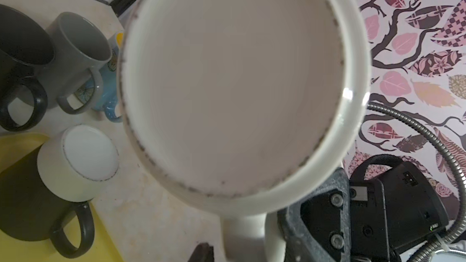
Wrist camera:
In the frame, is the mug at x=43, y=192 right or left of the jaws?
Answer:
left
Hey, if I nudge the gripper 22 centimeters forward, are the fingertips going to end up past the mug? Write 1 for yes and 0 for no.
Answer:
1
